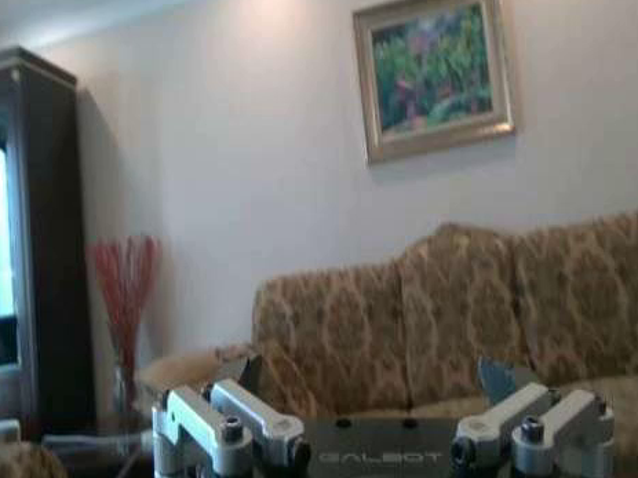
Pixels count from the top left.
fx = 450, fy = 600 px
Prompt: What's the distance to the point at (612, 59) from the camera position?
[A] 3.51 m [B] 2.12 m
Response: [B]

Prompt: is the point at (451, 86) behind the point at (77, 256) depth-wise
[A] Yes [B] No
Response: [B]

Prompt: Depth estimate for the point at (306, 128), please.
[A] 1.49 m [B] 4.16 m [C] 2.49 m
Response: [C]

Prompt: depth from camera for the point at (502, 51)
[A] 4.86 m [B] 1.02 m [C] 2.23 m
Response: [C]

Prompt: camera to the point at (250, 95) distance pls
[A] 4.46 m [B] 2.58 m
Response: [B]

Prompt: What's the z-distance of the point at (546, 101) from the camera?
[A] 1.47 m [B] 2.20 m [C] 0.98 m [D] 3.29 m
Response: [B]

